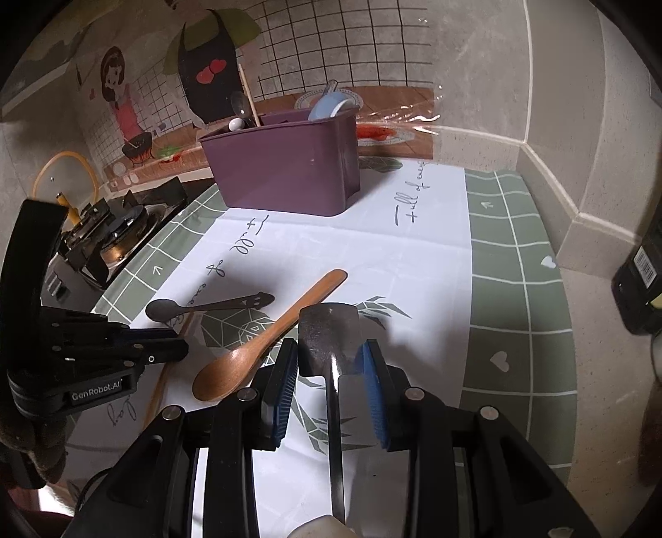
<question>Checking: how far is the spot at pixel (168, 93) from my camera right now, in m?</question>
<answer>Close to 0.372 m.</answer>
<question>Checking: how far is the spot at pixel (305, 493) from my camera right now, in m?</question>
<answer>Close to 0.105 m.</answer>
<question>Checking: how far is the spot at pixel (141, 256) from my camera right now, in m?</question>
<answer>Close to 0.264 m.</answer>
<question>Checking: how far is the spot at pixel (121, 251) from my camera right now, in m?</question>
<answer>Close to 0.297 m.</answer>
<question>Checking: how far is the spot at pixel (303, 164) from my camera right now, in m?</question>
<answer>Close to 0.230 m.</answer>
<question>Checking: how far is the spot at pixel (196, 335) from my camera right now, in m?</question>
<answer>Close to 0.191 m.</answer>
